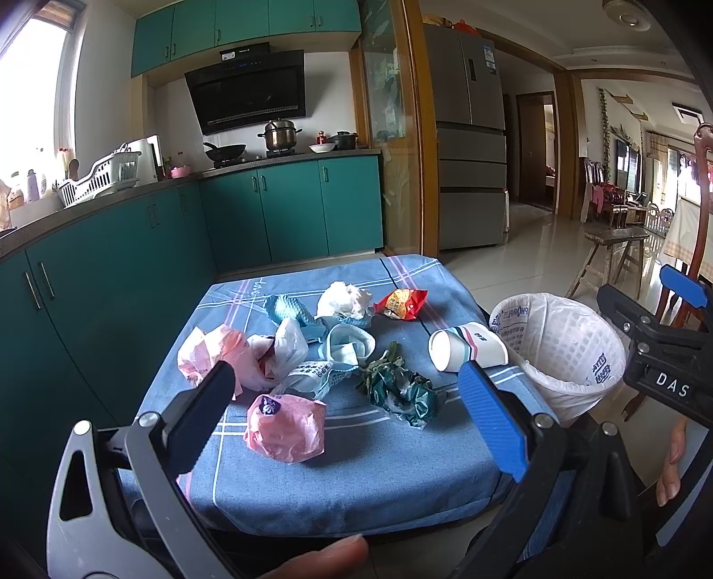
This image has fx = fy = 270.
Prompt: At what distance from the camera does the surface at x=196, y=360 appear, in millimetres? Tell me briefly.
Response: The distance between the lens and the surface at x=196, y=360 is 269 millimetres.

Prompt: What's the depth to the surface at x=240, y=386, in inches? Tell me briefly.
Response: In this image, the depth of the surface at x=240, y=386 is roughly 11.3 inches.

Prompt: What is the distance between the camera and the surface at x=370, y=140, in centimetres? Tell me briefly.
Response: In camera coordinates, the surface at x=370, y=140 has a depth of 191.6 centimetres.

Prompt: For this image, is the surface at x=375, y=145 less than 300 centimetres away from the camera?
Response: yes

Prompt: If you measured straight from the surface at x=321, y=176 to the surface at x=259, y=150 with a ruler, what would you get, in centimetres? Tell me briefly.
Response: The distance from the surface at x=321, y=176 to the surface at x=259, y=150 is 69.7 centimetres.

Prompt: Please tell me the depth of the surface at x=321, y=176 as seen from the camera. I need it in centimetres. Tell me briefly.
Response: Relative to the camera, the surface at x=321, y=176 sits at a depth of 175.5 centimetres.

